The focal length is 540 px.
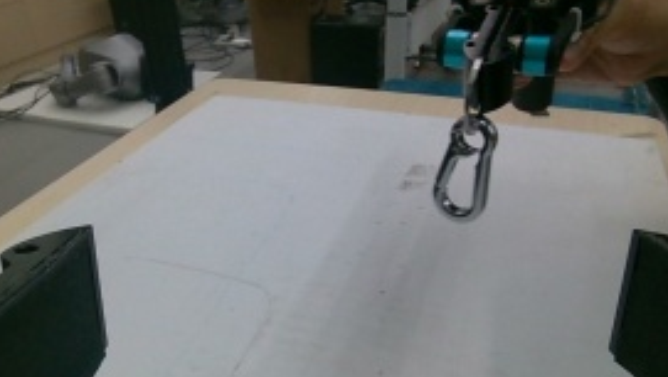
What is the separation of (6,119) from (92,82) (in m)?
0.455

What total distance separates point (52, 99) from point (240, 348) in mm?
2465

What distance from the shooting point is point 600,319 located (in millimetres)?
341

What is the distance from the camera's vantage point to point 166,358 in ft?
1.032

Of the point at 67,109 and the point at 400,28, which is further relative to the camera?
the point at 67,109

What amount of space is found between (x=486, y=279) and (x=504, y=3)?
0.192 metres

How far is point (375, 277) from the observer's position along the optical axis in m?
0.377

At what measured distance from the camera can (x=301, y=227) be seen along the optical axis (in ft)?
1.417

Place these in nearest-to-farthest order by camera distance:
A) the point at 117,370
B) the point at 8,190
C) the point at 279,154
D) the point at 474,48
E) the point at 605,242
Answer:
the point at 474,48 < the point at 117,370 < the point at 605,242 < the point at 279,154 < the point at 8,190

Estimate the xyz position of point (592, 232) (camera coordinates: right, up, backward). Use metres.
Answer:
(0.198, -0.035, -0.420)

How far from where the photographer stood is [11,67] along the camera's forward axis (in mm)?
2687

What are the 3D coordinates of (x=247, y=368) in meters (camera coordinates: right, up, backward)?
(-0.051, -0.106, -0.308)

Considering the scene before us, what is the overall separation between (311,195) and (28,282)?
1.342 feet

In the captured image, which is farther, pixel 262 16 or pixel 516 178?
pixel 262 16

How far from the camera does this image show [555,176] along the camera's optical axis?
0.496 m

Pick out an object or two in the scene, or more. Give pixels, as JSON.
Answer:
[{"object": "silver carabiner", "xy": [464, 173]}]

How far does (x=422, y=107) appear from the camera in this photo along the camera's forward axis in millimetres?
673

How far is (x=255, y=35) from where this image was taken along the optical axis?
2.403 meters
